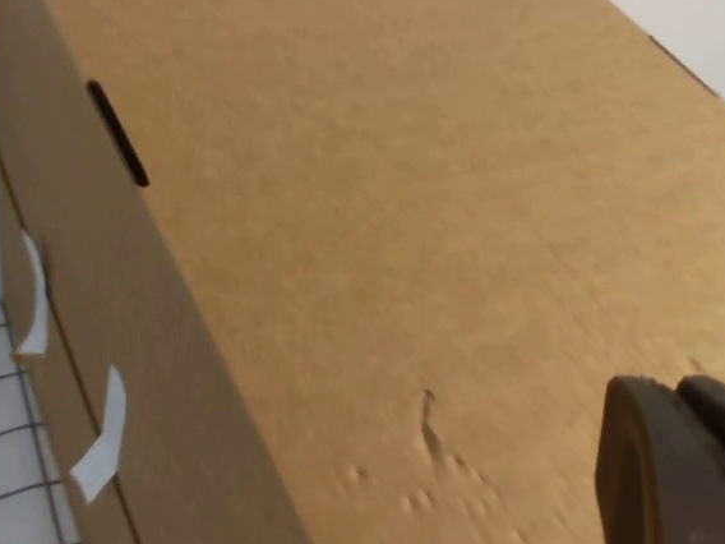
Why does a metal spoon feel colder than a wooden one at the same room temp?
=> Metal conducts heat away from your hand faster than wood does, so it feels colder.
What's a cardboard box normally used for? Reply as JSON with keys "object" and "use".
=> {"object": "cardboard box", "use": "packing, storing and shipping goods"}
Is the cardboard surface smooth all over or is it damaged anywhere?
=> It's not smooth all over; there are some dents and a small gouge near the bottom of the photo.
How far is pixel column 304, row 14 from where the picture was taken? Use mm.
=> Measured from the camera, pixel column 304, row 14 is 301 mm away.
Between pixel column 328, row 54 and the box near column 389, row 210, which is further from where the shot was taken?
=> Ranking the box near column 389, row 210 and pixel column 328, row 54 by depth, the farther comes out as pixel column 328, row 54.
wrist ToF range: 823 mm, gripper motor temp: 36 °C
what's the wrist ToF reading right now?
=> 823 mm
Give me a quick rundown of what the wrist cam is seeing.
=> A big brown cardboard surface fills most of the view, with a dark slot near its left edge and a few dents toward the bottom. Two torn white strips are on the left side, next to a white surface with dark grid lines. Dark rounded fingertips, likely the gripper's, poke in at the lower right.
